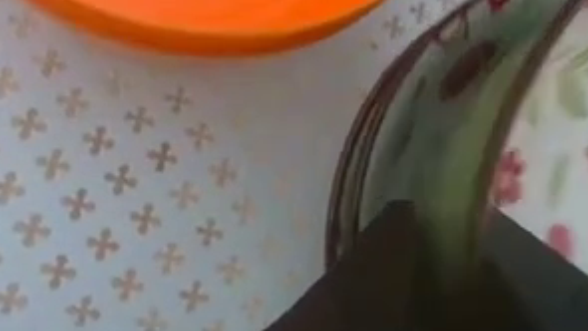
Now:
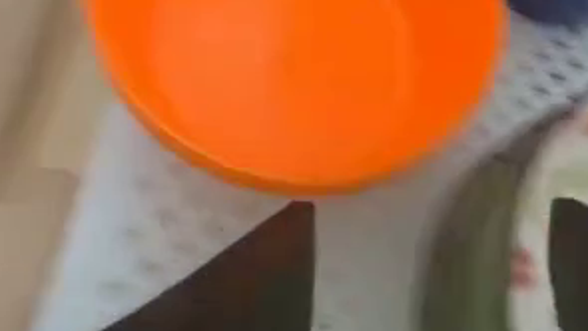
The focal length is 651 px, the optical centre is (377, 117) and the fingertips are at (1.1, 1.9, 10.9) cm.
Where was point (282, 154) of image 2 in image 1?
[165, 1]
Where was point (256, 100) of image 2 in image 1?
out of view
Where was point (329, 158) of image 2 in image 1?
[232, 13]
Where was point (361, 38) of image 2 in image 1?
out of view
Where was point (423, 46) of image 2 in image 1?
out of view
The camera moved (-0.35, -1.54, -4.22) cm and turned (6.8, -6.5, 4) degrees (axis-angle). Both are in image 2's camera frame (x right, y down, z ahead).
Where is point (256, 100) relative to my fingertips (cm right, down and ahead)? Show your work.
Match in image 1: out of view, so can't triangulate
Depth by eye ≈ 20.2 cm
Right of the camera = (x - centre x) * depth / focal length = (256 - 377) * 20.2 / 651 = -3.8 cm
Down from the camera = (y - centre y) * depth / focal length = (100 - 117) * 20.2 / 651 = -0.5 cm
From the fingertips = (right, down, depth) - fingertips = (-3.8, -0.5, 20.2) - (1.1, 1.9, 10.9) = (-4.9, -2.4, 9.3) cm
Between the fingers? no
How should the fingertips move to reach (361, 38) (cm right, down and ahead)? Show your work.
Match in image 1: out of view, so can't triangulate
Depth by eye ≈ 22.0 cm
Right of the camera = (x - centre x) * depth / focal length = (361 - 377) * 22.0 / 651 = -0.5 cm
Down from the camera = (y - centre y) * depth / focal length = (38 - 117) * 22.0 / 651 = -2.7 cm
From the fingertips = (right, down, depth) - fingertips = (-0.5, -2.7, 22.0) - (1.1, 1.9, 10.9) = (-1.6, -4.6, 11.1) cm
Between the fingers? no
